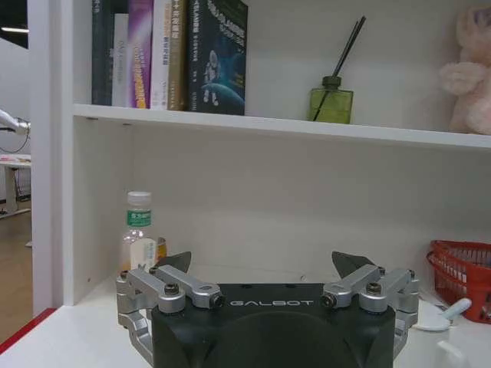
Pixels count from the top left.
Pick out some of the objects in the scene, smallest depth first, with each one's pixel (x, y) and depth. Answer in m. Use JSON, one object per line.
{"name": "brown book", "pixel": [177, 91], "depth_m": 0.500}
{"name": "purple book", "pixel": [140, 11], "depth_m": 0.509}
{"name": "white book", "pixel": [164, 91], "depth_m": 0.513}
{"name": "clear plastic bottle", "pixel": [139, 247], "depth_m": 0.514}
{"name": "white book", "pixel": [120, 89], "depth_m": 0.541}
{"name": "dark blue book", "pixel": [217, 33], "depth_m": 0.552}
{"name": "pink plush toy", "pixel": [469, 79], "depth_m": 0.557}
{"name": "red plastic basket", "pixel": [462, 269], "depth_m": 0.581}
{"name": "green glass diffuser bottle", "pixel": [328, 103], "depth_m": 0.644}

